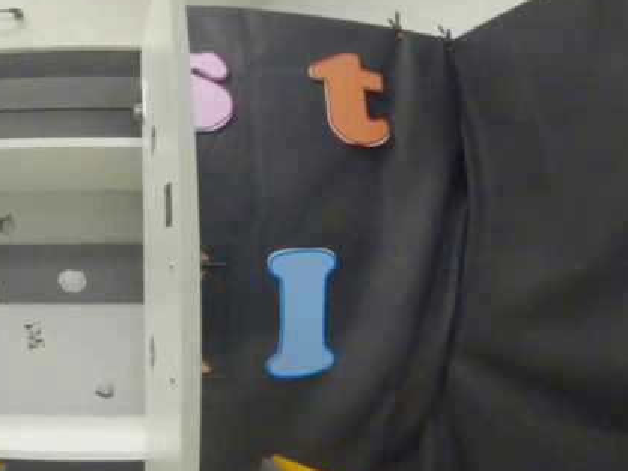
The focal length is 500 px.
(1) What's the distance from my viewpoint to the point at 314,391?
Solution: Depth: 102.9 cm.
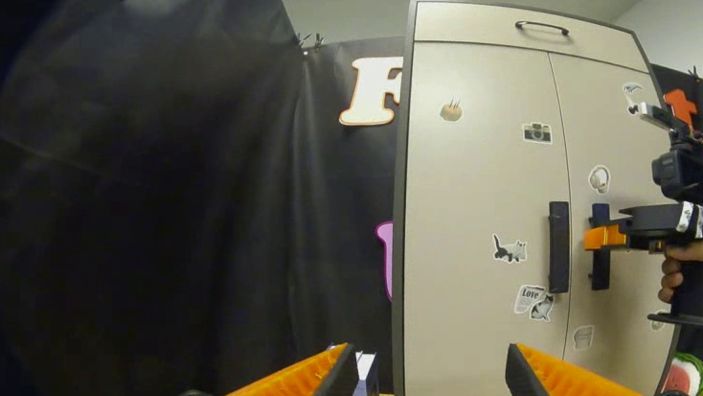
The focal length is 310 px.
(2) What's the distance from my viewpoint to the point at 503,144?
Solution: Depth: 40.8 cm.
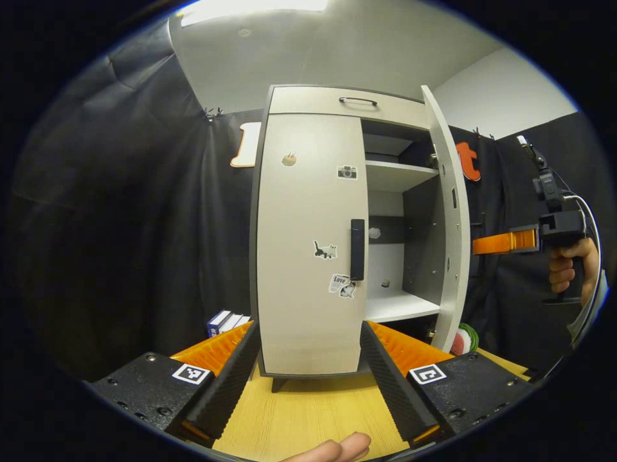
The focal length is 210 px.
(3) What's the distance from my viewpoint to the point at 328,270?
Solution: Depth: 43.8 cm.
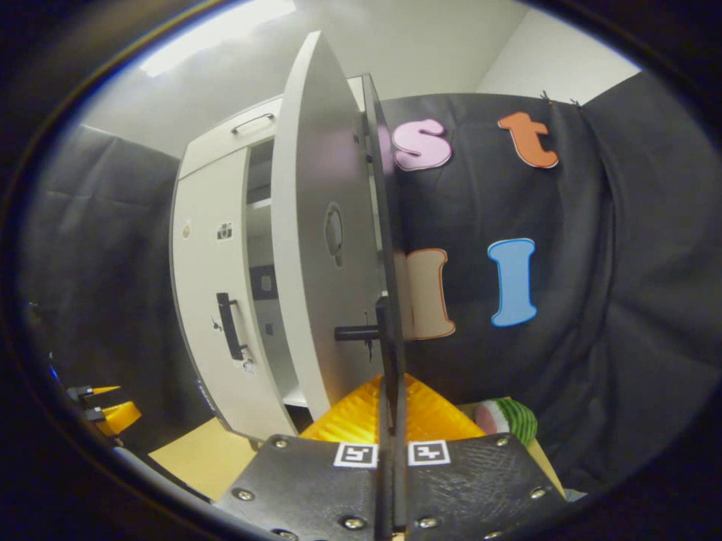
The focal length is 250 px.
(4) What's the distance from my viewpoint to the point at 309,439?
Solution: Depth: 6.7 cm.
